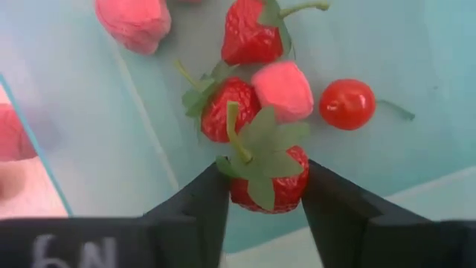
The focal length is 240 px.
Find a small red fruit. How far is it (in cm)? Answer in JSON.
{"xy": [347, 104], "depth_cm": 11.6}
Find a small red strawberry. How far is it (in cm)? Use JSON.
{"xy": [266, 167], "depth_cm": 8.7}
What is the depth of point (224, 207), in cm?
9.6
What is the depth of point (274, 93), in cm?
10.4
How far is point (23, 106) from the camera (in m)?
0.139
